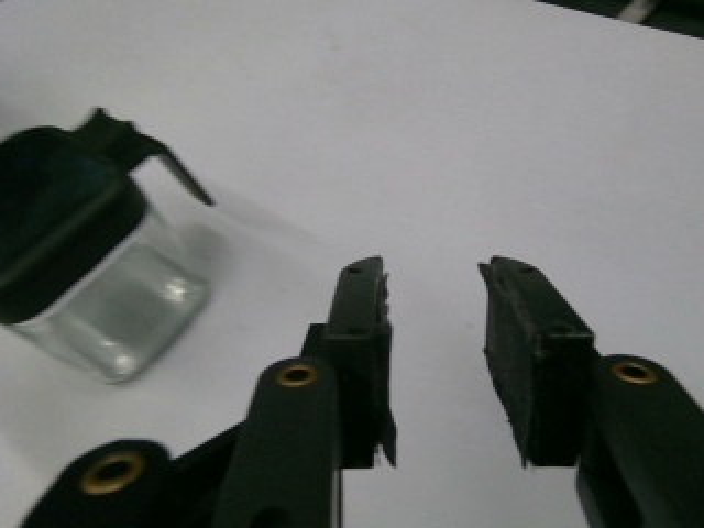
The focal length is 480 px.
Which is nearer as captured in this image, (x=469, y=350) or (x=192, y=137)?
(x=469, y=350)

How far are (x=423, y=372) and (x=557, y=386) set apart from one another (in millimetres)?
146

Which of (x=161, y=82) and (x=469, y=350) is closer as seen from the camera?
(x=469, y=350)

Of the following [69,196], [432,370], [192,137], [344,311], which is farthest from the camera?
[192,137]

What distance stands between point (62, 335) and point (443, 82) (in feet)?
0.89

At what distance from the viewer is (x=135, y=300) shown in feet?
0.78

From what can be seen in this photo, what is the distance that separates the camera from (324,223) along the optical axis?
0.890ft

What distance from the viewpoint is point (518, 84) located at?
0.32m

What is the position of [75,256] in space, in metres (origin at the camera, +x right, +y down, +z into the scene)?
(-0.102, -0.003, 0.187)

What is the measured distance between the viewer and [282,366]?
2.95 inches

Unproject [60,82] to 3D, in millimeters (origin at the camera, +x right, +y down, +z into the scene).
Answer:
(-224, -140, 388)

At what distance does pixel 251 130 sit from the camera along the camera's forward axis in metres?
0.32

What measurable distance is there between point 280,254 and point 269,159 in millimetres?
75

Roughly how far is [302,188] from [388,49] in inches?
5.77

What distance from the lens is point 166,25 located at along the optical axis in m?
0.42

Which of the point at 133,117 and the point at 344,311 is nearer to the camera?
the point at 344,311

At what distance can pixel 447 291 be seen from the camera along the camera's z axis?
23.7 centimetres

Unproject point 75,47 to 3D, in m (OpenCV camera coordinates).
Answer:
(-0.227, -0.180, 0.415)

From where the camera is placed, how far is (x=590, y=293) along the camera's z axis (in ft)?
0.74

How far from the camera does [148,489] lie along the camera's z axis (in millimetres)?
57

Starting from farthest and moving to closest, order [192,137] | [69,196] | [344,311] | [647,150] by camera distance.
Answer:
[192,137], [647,150], [69,196], [344,311]

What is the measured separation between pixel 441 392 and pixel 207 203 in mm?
171

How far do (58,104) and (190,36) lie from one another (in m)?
0.11
